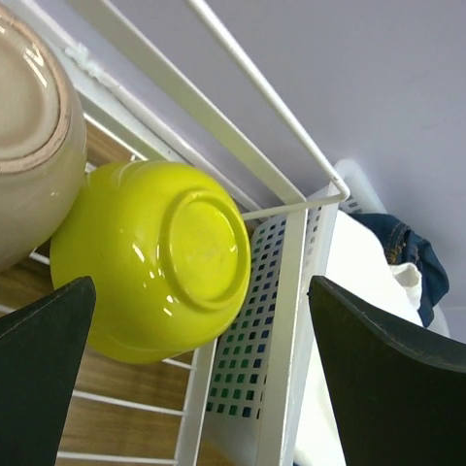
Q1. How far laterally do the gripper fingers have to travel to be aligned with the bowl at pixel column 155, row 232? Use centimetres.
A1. Something like 2.0 centimetres to the left.

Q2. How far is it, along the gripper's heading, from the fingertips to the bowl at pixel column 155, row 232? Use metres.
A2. About 0.027 metres along the axis.

